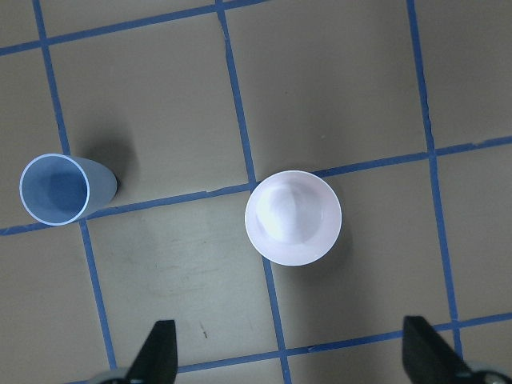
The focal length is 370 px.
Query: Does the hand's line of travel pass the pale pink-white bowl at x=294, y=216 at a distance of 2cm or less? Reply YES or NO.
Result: NO
